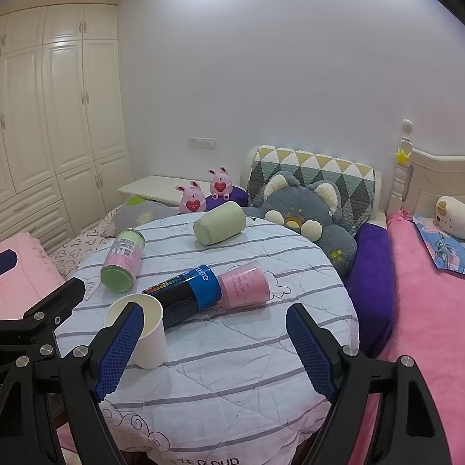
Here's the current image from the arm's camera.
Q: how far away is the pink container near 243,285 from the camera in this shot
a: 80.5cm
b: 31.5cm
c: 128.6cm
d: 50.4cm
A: b
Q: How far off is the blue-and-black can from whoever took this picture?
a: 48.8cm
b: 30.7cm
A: b
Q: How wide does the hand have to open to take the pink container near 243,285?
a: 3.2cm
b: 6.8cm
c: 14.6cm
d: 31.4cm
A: b
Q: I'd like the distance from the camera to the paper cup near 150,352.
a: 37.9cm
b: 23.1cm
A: b
